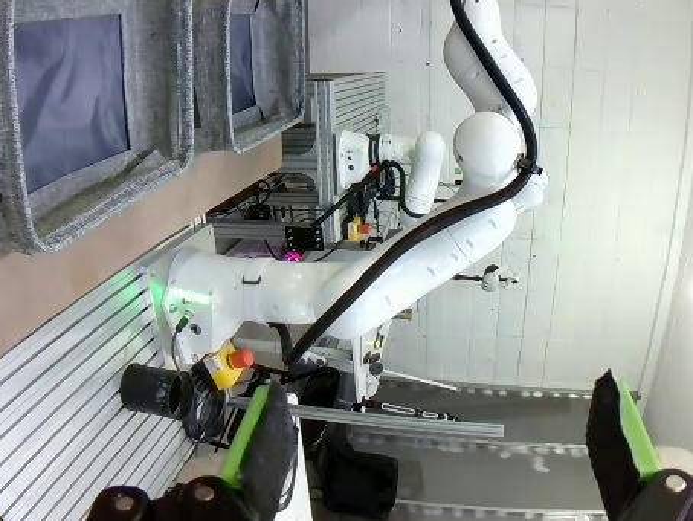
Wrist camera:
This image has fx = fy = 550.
checking depth order, pixel column 238, row 368 or pixel column 565, row 171 nearer the camera? Tell me briefly. Closer: pixel column 238, row 368
Is pixel column 347, row 92 further away from the camera than pixel column 545, row 491? Write 1 for yes and 0 for no. 0
Between pixel column 225, row 63 and pixel column 565, row 171, how far is it? Tell me briefly. About 3.17 metres apart.
Could you tell me how far apart pixel column 238, row 368 and pixel column 269, row 309 really are? Tell me briefly. Approximately 0.22 metres.
Please determine how far apart pixel column 545, row 491 and pixel column 492, row 401 are. Tell me briefly. 0.93 metres
depth check: pixel column 492, row 401 vs pixel column 269, row 309, which is farther
Tell me briefly. Pixel column 492, row 401, by depth.
Looking at this photo, what's the depth of pixel column 225, row 63? Tell me briefly. Roughly 0.66 metres.
